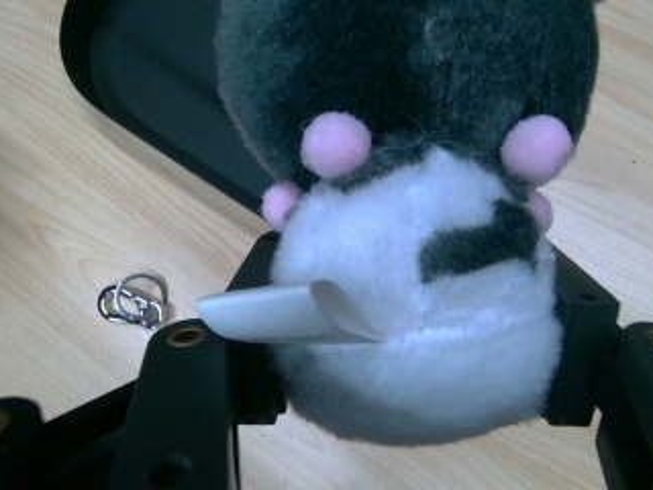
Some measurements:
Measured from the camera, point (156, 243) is 30.7 centimetres away.
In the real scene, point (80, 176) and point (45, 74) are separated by 9.0 centimetres, point to point.
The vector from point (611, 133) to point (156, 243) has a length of 30.6 centimetres.
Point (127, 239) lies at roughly 31.1 centimetres from the camera.
